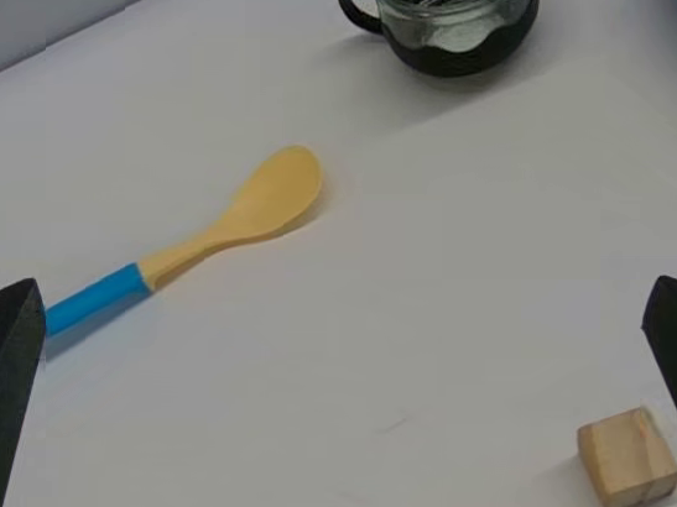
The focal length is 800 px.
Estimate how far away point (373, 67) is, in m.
0.42
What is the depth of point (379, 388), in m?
0.33
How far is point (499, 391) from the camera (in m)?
0.32
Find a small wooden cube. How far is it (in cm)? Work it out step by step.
Position in the image: (626, 456)
Edge pixels: (612, 415), (642, 502)
Size in the image = sqrt((642 - 612)**2 + (502 - 415)**2) = 92 px
True size ~ 3.0 cm
Depth = focal length * true size / size in the image = 800 * 3.0 / 92 = 26.1 cm
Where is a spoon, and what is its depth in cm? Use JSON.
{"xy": [280, 191], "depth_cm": 38.9}
